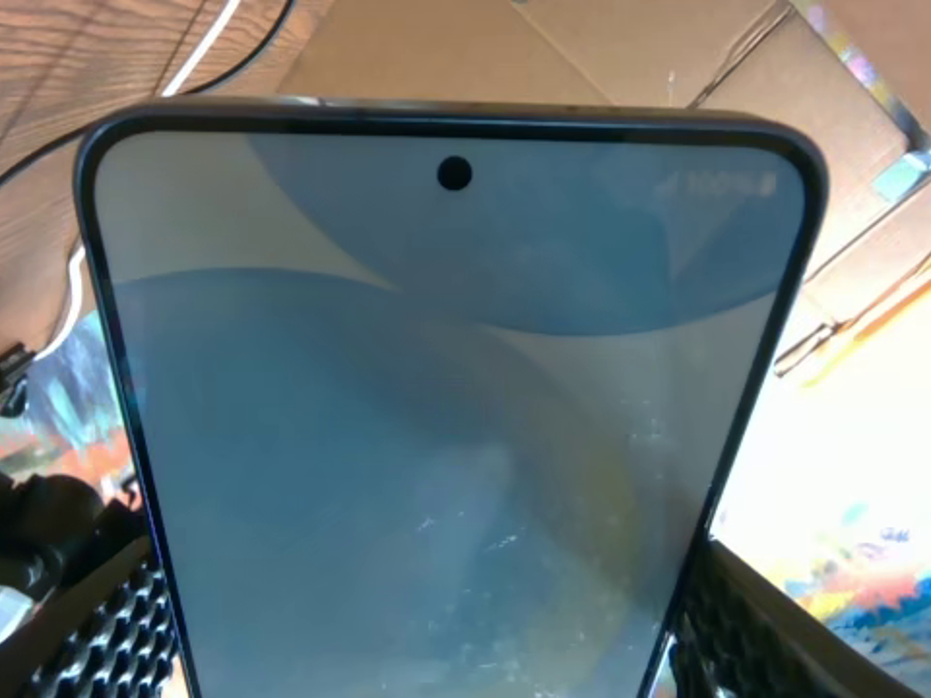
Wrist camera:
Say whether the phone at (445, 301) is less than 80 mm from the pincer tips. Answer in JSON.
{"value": true}

